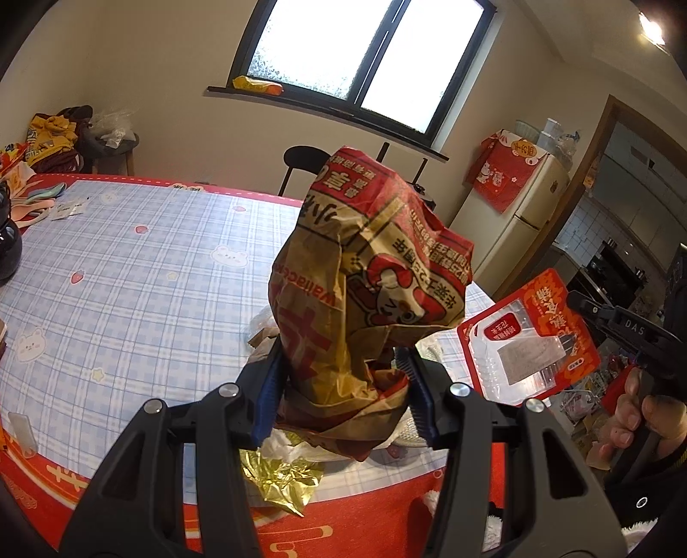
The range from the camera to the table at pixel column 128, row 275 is 0.299 m.
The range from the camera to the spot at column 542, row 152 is 1.211 m.
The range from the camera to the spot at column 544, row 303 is 0.241 m.
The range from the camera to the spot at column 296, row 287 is 0.085 m.
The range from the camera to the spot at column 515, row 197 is 1.438 m.
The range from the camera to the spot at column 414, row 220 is 0.090 m.
